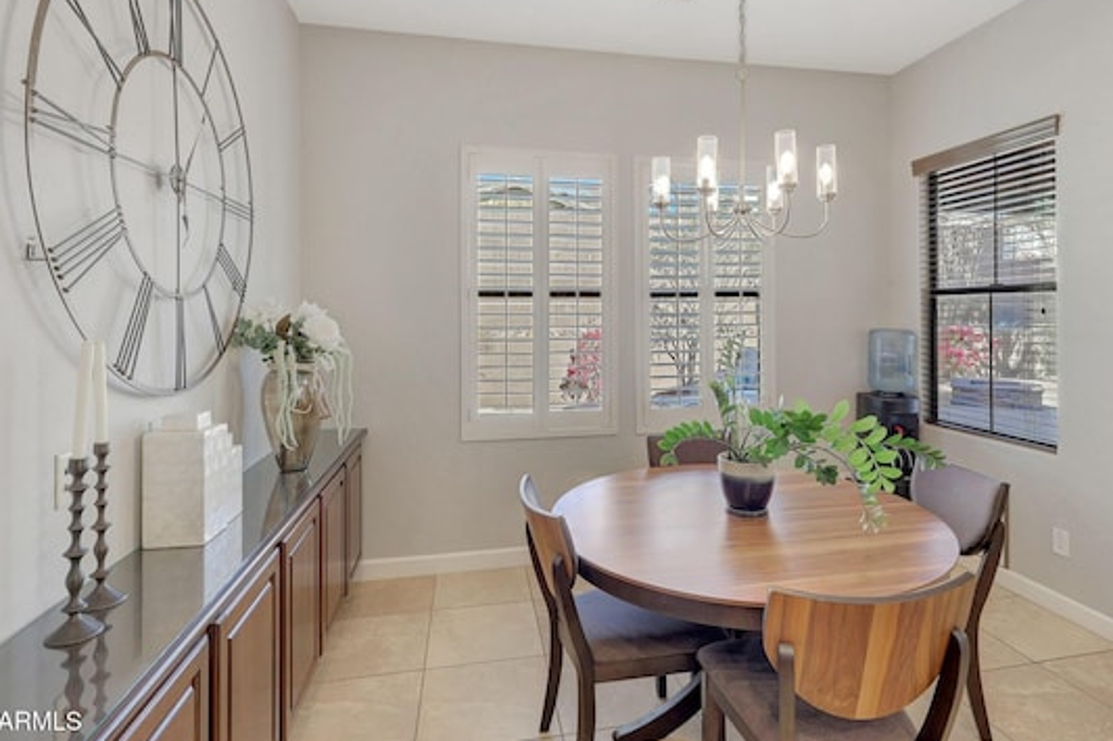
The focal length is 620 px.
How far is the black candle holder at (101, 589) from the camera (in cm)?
127.9
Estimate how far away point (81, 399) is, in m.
1.239
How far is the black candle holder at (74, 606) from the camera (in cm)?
121.5
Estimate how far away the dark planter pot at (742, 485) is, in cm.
215.0
